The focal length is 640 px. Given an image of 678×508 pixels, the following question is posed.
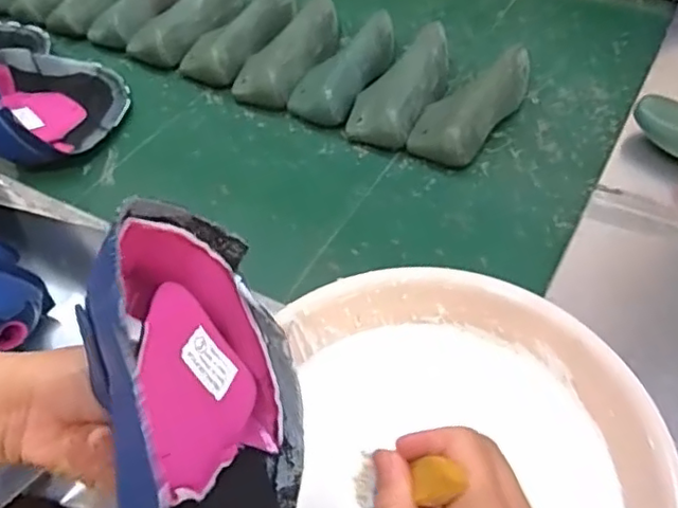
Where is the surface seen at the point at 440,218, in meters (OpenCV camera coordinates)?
(0.121, -0.042, 0.760)

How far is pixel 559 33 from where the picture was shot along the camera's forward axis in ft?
3.272

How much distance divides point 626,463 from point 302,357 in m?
0.244

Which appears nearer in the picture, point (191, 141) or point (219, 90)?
point (191, 141)

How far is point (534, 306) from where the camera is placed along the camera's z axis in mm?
486

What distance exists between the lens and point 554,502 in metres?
0.438

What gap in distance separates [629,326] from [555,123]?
336 mm

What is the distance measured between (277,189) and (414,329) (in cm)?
33.7

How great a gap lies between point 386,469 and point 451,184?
0.543 m

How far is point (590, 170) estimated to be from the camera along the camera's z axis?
2.588 feet

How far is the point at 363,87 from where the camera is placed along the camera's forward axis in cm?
88.2

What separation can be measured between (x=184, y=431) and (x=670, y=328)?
50.4 cm

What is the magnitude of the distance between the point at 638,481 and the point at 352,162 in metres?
0.530

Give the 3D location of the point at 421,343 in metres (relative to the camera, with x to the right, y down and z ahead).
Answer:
(0.067, 0.073, 0.522)

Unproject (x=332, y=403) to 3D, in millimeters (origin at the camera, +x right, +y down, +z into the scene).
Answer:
(-5, 118, 501)

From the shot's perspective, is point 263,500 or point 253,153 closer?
point 263,500

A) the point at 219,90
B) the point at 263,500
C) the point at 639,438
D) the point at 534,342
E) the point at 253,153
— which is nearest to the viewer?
the point at 263,500

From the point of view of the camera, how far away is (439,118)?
829 millimetres

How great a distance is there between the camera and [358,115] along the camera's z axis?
0.852 meters

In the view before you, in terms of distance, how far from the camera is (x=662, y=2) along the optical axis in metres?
1.022

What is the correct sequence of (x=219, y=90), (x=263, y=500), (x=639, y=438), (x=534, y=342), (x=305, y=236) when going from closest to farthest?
1. (x=263, y=500)
2. (x=639, y=438)
3. (x=534, y=342)
4. (x=305, y=236)
5. (x=219, y=90)

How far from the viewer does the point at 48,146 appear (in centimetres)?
81.1

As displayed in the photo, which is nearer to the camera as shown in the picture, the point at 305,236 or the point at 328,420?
the point at 328,420
